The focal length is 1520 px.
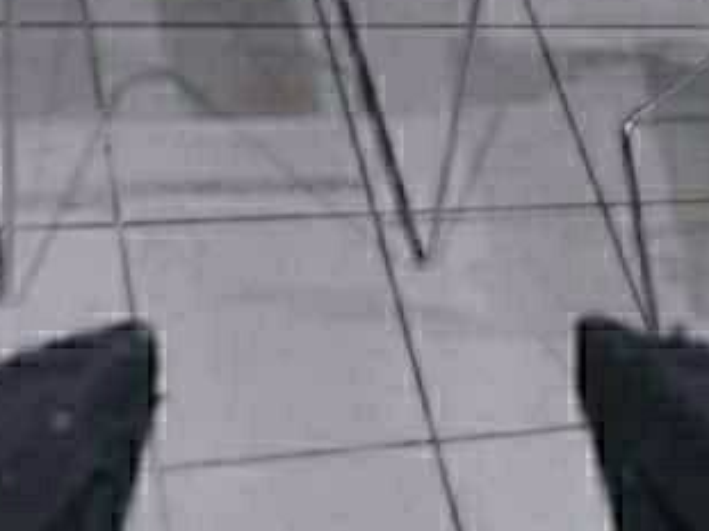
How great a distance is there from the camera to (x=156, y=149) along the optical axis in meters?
1.638

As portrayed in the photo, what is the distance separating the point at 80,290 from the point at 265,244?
203 millimetres

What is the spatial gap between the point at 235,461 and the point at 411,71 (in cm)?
54.4

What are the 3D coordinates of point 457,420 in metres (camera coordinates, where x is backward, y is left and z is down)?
(-1.563, -0.106, 0.160)

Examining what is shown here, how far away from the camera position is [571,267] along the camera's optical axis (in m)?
1.683

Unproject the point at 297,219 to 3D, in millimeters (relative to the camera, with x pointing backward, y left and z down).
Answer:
(-1639, 61, -49)

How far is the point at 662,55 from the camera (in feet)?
6.137

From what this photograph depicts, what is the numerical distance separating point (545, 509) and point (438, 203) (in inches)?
13.30

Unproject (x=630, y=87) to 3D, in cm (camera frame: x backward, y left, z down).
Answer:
(-183.1, -33.2, -21.4)

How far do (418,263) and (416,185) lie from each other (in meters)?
0.100

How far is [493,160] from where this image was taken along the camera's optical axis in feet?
5.698

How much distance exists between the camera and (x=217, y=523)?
143.3cm

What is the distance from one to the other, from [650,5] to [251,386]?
762mm

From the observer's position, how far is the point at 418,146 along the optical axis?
1724 mm

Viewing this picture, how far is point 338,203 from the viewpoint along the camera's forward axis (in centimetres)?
166.2

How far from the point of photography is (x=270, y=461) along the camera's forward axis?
148.1 centimetres

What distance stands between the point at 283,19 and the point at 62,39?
0.256 metres

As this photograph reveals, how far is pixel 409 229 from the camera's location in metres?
1.672
